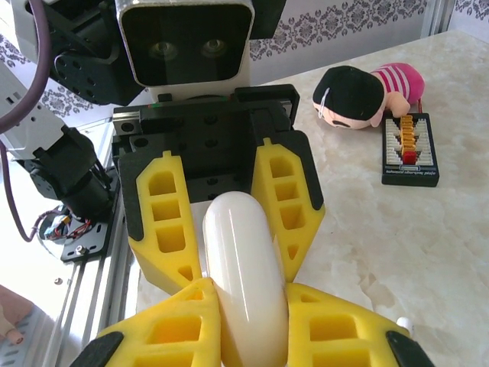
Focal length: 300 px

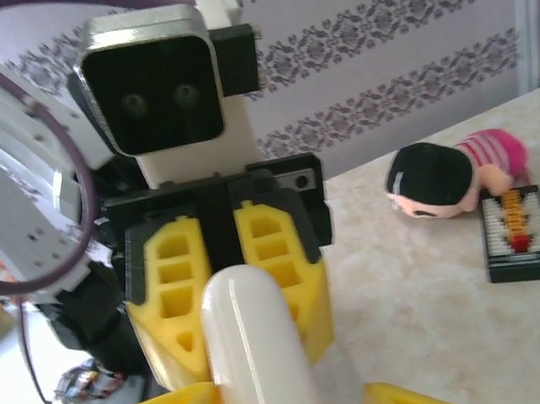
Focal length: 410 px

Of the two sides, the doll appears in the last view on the right.
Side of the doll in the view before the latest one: right.
